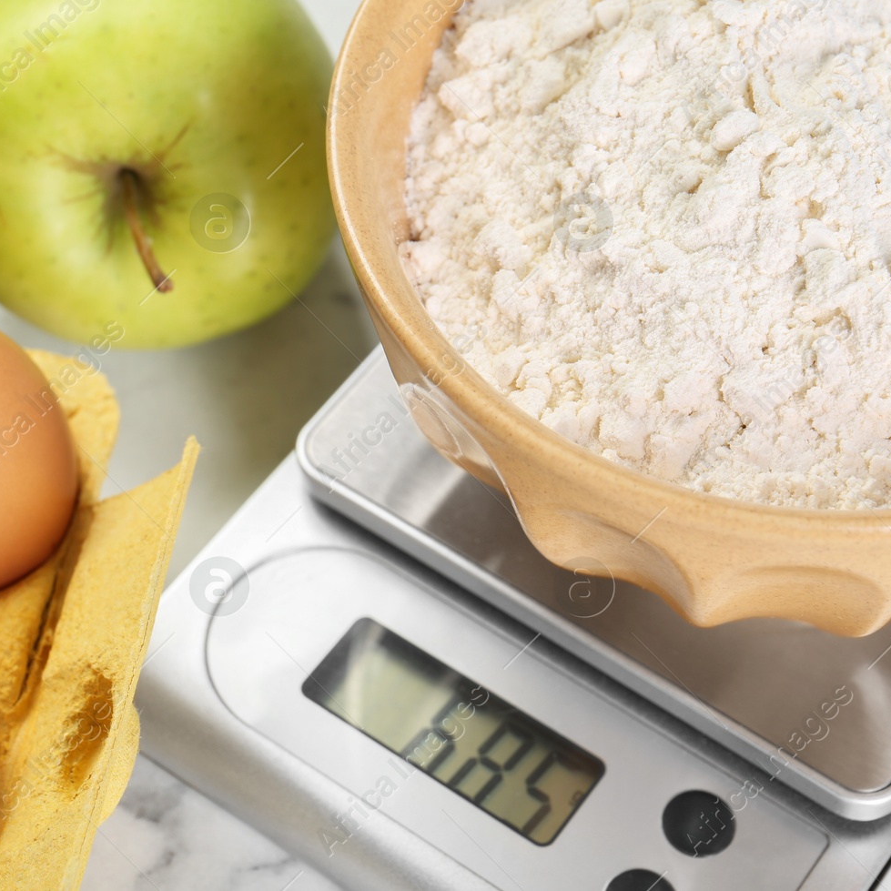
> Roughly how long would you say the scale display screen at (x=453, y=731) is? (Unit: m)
0.046
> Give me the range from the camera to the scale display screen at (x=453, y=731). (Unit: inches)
10.8
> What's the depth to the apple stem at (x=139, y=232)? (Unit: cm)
32.2
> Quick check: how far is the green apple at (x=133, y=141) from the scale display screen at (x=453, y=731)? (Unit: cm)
11.7
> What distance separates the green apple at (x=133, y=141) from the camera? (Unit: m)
0.311
